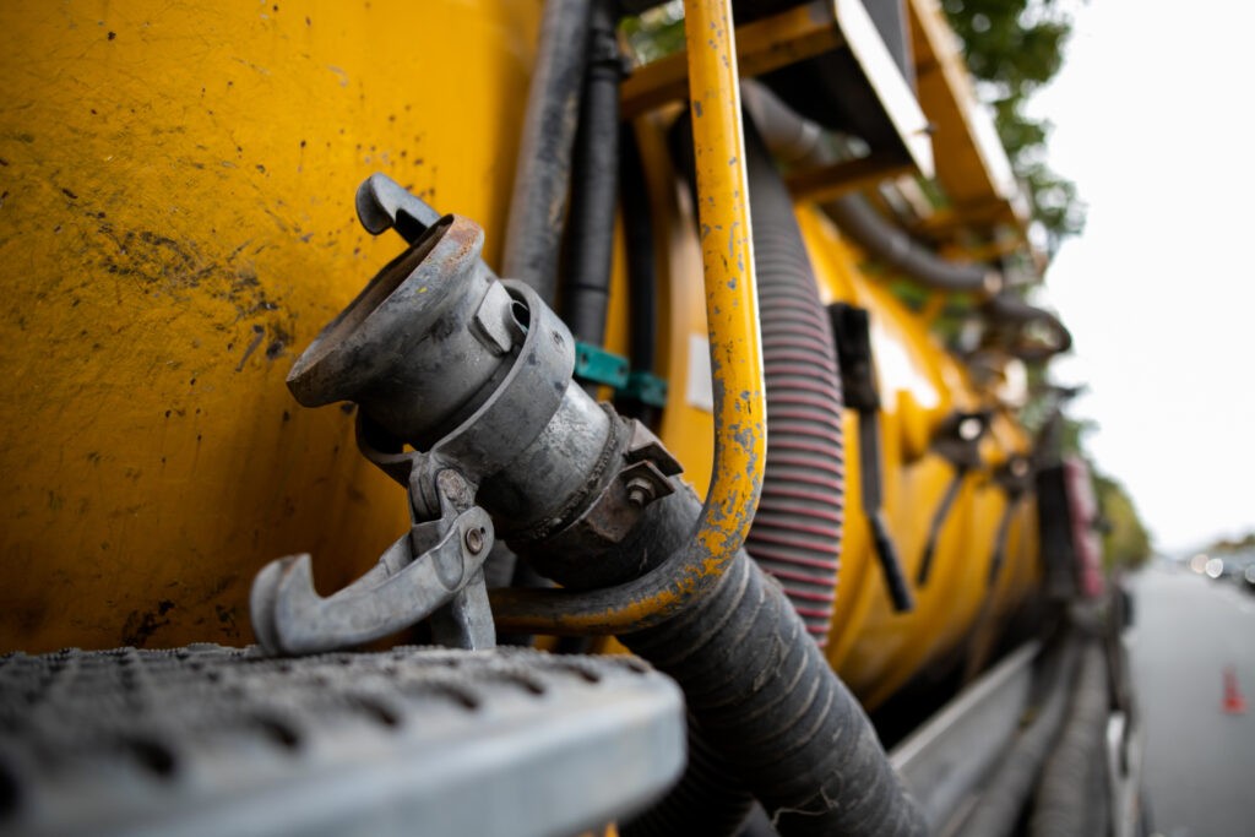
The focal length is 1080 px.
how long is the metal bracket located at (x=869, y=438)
About 385 millimetres.
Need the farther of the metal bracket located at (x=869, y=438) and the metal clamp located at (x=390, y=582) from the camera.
The metal bracket.
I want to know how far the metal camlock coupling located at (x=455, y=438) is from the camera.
About 698 millimetres.
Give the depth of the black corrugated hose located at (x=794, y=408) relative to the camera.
About 1093 millimetres.
